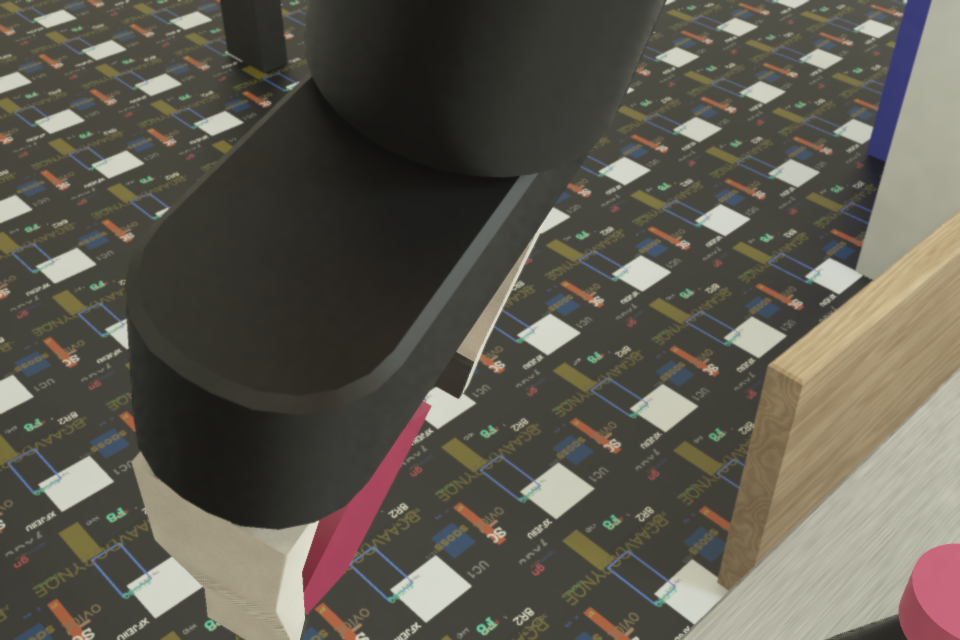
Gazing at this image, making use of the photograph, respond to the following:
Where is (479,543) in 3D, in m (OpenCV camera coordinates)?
(-0.001, 0.337, 1.646)

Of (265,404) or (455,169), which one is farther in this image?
(455,169)

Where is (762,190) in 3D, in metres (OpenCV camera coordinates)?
(0.622, -0.285, 2.404)

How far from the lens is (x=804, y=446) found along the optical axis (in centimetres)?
141.1

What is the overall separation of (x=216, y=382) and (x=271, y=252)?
2.2cm

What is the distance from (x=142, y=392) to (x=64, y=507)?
167.6 centimetres

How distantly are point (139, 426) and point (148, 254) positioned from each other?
0.030 metres

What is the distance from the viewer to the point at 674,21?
3.074 metres

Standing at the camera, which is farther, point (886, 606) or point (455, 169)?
point (886, 606)

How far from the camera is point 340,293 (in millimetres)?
151

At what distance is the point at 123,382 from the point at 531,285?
77.9 cm

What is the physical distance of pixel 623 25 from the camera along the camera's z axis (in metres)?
0.150

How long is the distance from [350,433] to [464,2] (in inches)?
2.35

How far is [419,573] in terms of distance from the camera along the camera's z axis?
1.602 metres

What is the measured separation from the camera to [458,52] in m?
0.147

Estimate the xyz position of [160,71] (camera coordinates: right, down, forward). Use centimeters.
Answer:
(-82.5, -64.2, 281.9)

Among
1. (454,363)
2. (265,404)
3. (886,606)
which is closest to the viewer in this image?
(265,404)

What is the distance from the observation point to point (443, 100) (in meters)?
0.154

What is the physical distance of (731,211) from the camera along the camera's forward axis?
2.339 meters

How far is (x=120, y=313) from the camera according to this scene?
206.0cm

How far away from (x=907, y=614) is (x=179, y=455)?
18.6 cm

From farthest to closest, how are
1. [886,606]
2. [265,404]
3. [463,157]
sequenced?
[886,606] → [463,157] → [265,404]

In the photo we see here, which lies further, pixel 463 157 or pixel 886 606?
pixel 886 606
